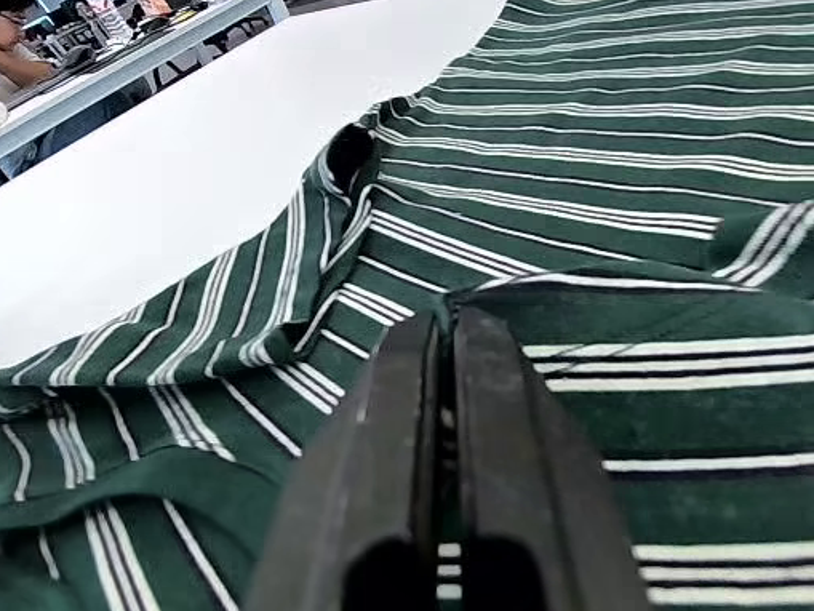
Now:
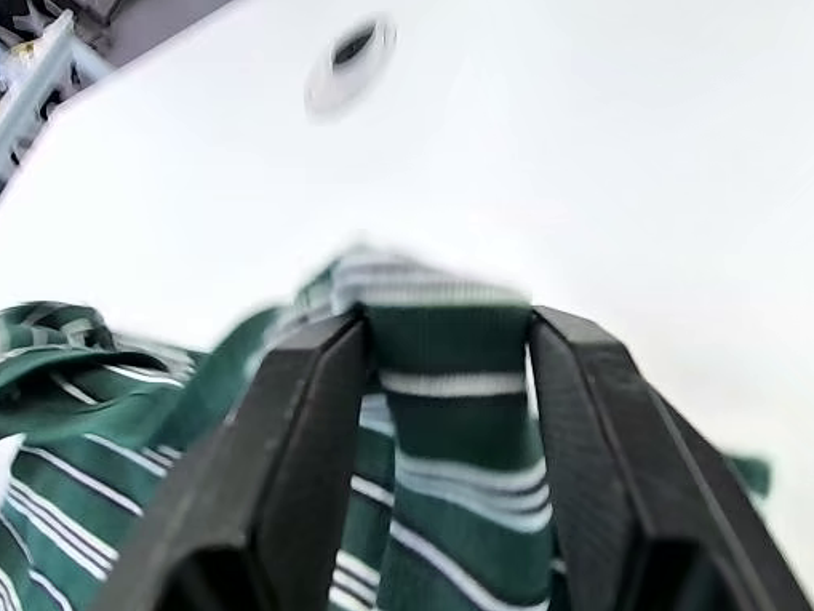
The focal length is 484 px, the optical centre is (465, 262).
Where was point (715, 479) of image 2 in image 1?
on the gripper
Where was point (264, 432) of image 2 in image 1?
on the gripper
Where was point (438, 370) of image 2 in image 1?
moved
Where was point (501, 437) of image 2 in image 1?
moved
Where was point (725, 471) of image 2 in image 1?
on the gripper
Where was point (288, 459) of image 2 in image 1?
on the gripper
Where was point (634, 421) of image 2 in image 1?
on the gripper
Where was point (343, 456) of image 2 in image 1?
on the gripper
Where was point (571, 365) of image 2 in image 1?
on the gripper
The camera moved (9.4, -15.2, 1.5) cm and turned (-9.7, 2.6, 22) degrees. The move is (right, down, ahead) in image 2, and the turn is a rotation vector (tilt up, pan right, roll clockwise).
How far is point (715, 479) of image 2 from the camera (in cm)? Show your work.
In image 1: it moves with the camera, so can't triangulate
Depth by eye ≈ 6.0 cm
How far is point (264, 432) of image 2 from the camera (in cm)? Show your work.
In image 1: it moves with the camera, so can't triangulate
Depth by eye ≈ 6.3 cm
